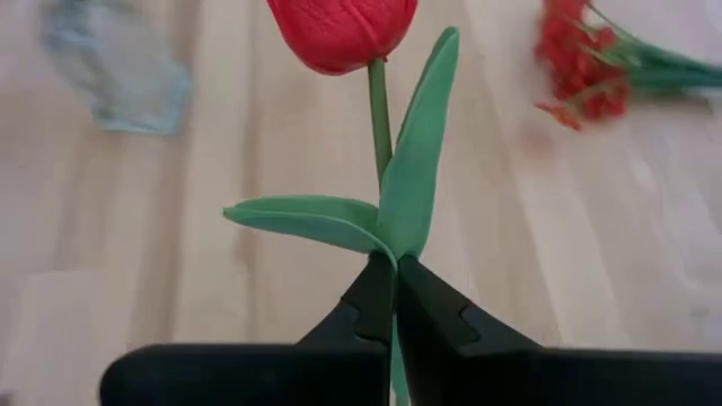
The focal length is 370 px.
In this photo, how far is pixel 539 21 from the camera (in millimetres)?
332

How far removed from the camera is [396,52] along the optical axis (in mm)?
307

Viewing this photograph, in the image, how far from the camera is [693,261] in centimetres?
25.5

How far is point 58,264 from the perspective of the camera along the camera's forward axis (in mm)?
224

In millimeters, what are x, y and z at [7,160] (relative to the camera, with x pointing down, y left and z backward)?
(-31, 244, -247)

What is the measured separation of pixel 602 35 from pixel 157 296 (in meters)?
0.368

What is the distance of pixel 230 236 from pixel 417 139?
17.1 cm

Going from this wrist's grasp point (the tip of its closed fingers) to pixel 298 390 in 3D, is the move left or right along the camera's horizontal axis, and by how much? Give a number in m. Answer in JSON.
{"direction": "left", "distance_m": 0.017}

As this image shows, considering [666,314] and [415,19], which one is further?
[415,19]

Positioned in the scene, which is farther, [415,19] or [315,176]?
[415,19]

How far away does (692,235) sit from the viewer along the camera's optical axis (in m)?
0.262

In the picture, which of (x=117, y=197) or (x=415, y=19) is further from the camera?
(x=415, y=19)

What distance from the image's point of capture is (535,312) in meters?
0.234

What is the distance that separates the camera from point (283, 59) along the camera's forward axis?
11.69 inches

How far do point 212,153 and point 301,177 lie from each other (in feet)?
0.220

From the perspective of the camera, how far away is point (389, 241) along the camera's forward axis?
0.111 meters

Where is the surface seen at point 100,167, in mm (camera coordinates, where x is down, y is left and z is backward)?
(-26, 182, -250)

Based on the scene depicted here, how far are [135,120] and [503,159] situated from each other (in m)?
0.270

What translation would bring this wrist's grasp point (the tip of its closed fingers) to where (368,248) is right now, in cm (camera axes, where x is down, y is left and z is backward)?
(-0.5, 0.8, 0.0)

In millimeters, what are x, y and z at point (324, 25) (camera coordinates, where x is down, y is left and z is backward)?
(-51, 11, -103)

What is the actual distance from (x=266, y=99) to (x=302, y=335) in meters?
0.176

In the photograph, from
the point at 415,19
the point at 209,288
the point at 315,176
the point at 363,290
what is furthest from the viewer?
the point at 415,19

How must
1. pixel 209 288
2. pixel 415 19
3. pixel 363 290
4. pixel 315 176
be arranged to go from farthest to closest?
pixel 415 19, pixel 315 176, pixel 209 288, pixel 363 290

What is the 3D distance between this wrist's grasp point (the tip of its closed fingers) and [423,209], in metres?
0.020

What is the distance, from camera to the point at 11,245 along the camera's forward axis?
8.93 inches

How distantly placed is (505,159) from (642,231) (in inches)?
4.32

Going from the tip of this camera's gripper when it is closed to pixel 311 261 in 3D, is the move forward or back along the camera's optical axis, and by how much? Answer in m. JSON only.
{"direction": "forward", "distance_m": 0.128}
